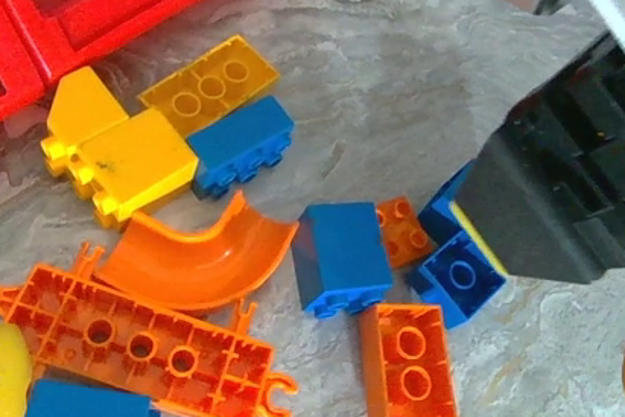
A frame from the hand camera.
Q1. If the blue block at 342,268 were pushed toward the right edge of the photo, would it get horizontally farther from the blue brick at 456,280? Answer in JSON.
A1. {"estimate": "no"}

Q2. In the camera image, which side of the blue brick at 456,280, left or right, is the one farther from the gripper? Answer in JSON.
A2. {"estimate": "right"}

